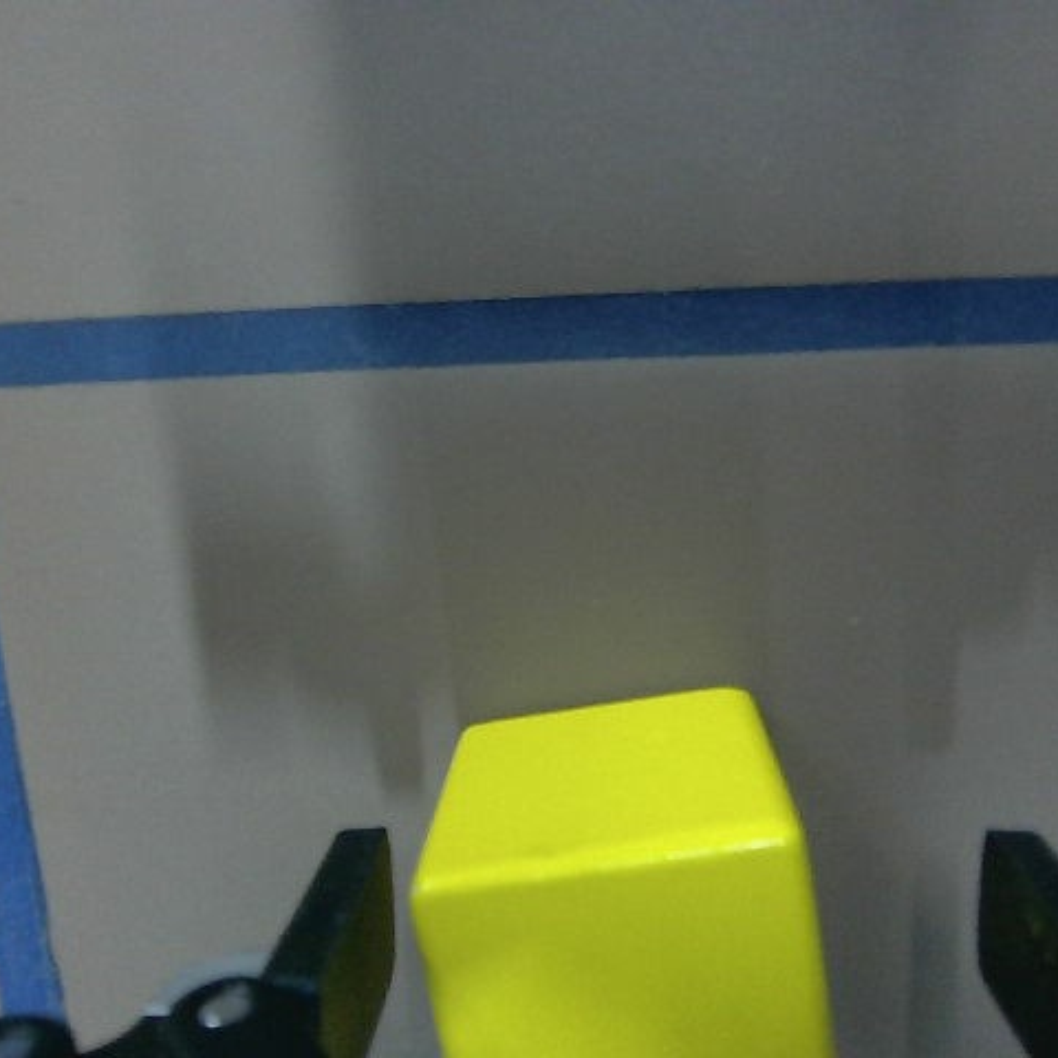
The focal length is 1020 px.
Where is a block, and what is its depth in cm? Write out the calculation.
Location: (616, 902)
Edge pixels: (416, 920), (809, 867)
Apparent size = sqrt((809 - 416)**2 + (920 - 867)**2) = 397 px
True size ~ 4.9 cm
Depth = focal length * true size / apparent size = 1020 * 4.9 / 397 = 12.6 cm
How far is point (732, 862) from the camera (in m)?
0.12
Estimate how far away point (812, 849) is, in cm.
18.1
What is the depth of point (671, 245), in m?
0.16
